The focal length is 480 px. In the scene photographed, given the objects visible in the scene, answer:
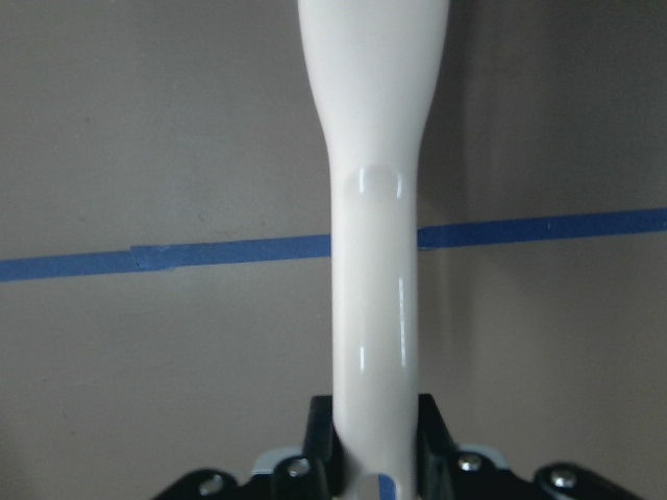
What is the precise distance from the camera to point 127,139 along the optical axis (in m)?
0.187

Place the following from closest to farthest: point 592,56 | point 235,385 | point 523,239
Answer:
point 592,56 < point 523,239 < point 235,385

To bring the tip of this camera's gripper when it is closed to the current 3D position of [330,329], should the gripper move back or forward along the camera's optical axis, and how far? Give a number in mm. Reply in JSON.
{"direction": "forward", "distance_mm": 52}

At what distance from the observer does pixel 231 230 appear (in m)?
0.198

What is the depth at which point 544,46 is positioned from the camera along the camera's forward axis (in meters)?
0.173

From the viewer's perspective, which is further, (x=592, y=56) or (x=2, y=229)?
(x=2, y=229)

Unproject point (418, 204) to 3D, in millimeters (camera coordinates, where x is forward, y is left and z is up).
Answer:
(193, -31, 17)

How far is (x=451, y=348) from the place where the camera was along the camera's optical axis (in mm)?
214

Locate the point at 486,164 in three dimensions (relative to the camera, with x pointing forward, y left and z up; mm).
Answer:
(187, -57, 32)

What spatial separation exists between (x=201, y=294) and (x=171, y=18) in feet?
0.356

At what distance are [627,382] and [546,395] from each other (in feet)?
0.121

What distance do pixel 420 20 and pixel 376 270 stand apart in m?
0.063

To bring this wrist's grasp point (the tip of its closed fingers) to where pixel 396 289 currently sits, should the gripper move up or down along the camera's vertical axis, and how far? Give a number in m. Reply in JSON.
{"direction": "up", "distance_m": 0.049}

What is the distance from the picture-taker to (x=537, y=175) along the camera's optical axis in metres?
0.188

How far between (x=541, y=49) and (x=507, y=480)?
0.144 m

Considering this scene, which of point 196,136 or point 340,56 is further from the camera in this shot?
point 196,136

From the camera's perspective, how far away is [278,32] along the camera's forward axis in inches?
6.79

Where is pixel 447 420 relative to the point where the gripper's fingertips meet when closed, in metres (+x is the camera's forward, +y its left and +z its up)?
(0.066, -0.040, -0.022)

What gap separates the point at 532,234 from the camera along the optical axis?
196 millimetres

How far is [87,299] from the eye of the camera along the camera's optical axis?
0.210 meters

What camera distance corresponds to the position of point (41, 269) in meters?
0.205

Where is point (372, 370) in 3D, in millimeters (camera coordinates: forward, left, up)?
(126, -9, -32)

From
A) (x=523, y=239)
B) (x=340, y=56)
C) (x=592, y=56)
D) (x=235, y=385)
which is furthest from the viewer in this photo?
(x=235, y=385)

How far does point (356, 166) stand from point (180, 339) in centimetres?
13.4

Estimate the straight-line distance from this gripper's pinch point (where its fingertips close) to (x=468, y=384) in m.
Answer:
0.077

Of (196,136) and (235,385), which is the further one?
(235,385)

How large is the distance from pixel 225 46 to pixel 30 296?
138 mm
